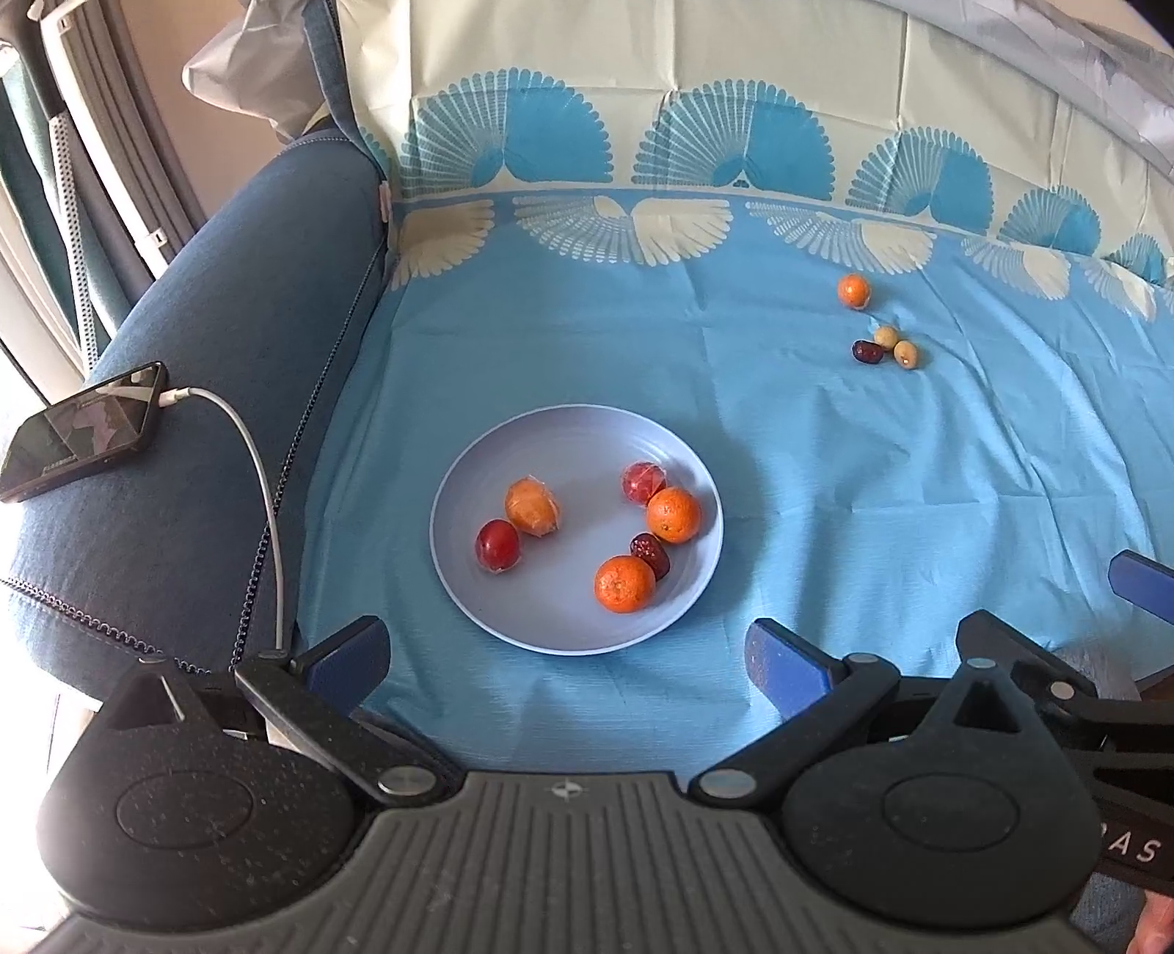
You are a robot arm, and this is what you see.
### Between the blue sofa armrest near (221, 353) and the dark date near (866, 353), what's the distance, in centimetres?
55.2

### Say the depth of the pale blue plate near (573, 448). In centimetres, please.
41.5

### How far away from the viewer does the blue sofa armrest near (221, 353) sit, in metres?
0.331

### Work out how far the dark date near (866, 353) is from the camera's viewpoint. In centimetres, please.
45.6

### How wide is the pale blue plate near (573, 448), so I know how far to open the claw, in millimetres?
199

